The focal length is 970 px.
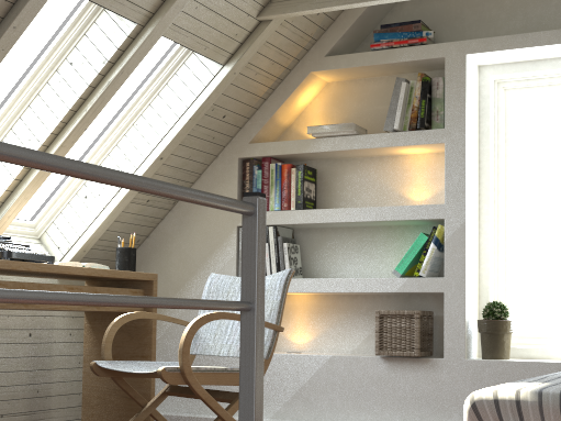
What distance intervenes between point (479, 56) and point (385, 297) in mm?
1167

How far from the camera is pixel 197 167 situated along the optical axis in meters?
4.71

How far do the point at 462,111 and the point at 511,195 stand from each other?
505 mm

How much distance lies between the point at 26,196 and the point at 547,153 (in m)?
2.30

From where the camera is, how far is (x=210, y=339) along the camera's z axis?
365 cm

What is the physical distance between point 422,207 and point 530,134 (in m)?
0.65

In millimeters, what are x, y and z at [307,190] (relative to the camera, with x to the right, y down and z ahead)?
(131, -92, 4606)

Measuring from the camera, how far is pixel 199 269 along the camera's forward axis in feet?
15.5

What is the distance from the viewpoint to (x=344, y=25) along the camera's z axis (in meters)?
4.52

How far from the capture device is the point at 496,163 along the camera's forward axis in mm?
4413

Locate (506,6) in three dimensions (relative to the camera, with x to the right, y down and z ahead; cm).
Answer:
(102, -92, 439)

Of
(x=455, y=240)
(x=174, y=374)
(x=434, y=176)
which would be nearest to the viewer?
(x=174, y=374)

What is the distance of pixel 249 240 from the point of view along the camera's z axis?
1684 mm

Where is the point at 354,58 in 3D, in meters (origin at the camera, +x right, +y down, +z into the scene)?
(0.34, -0.69, 4.48)

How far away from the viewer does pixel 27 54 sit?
378cm

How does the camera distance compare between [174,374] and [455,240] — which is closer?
[174,374]

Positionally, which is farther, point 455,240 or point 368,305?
point 368,305

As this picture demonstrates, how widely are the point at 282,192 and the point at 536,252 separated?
1206 millimetres

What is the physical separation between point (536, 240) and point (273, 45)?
1476mm

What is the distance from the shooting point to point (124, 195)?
173 inches

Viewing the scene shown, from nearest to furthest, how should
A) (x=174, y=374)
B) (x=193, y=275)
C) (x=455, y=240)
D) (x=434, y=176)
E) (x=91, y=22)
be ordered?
(x=174, y=374)
(x=91, y=22)
(x=455, y=240)
(x=434, y=176)
(x=193, y=275)

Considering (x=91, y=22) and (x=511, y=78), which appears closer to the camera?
(x=91, y=22)

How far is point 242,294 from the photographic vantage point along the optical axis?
5.51 feet
